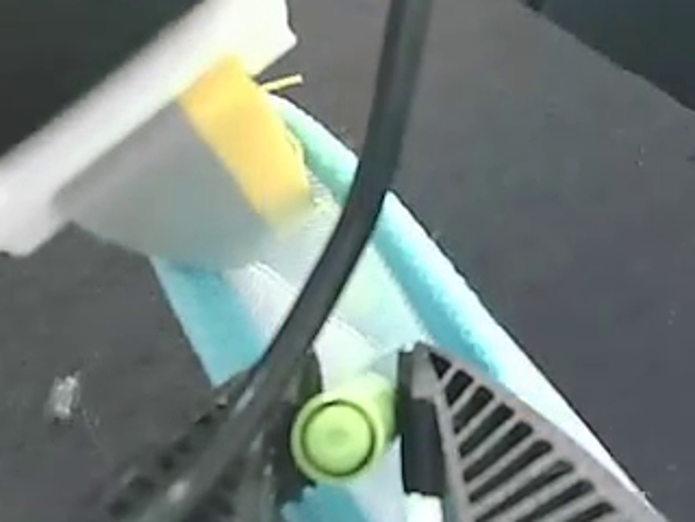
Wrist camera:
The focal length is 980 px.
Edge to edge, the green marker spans 1.4cm.
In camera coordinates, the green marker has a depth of 12.2cm.
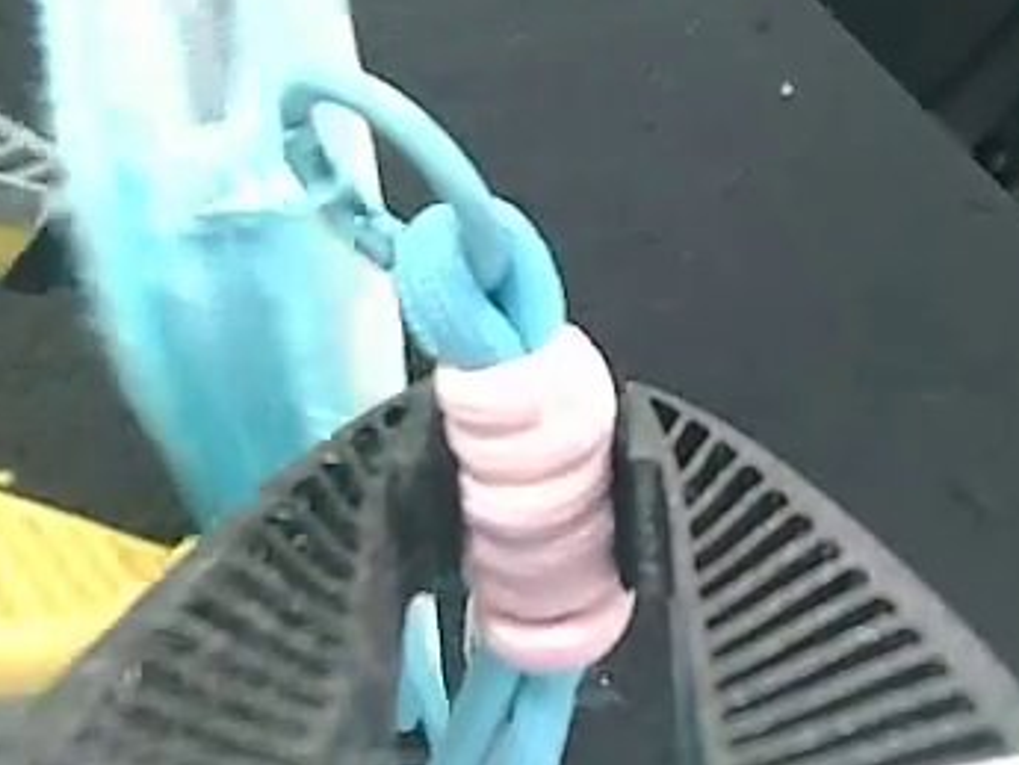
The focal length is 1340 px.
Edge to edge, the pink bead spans 1.4cm.
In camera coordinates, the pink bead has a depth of 12.2cm.
